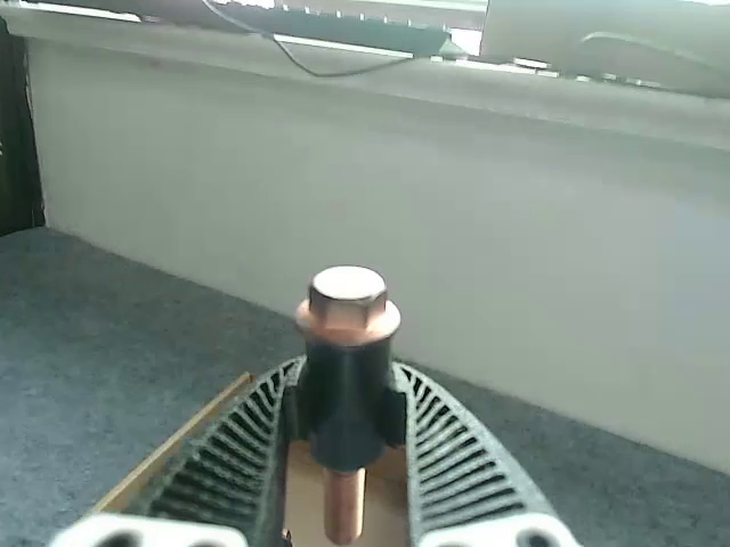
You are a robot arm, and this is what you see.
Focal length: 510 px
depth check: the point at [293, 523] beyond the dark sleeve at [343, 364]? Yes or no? Yes.
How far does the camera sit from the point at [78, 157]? 60.8 cm.
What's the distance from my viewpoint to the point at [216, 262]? 56.3 cm.
